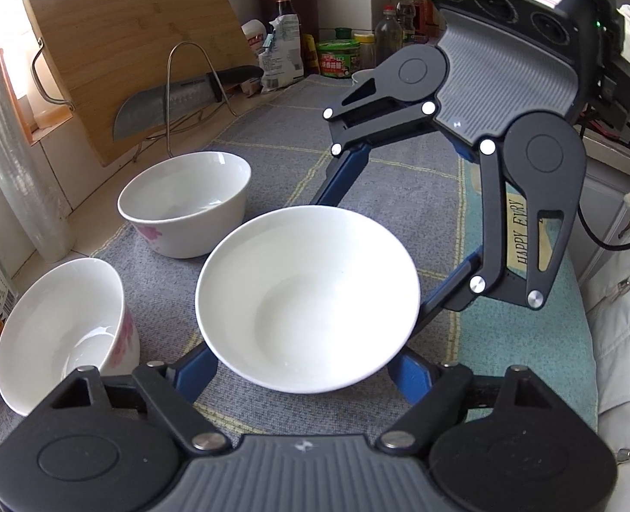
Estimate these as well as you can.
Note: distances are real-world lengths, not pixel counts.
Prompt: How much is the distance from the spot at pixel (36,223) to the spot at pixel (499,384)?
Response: roughly 14.6 in

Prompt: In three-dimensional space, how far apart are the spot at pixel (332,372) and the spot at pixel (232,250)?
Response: roughly 3.2 in

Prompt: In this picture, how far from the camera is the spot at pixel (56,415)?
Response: roughly 2.0 in

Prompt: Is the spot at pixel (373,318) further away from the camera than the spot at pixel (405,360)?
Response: yes

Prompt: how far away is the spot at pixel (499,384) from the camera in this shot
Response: roughly 3.5 in

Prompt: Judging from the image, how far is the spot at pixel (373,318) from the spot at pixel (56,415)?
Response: roughly 5.6 in

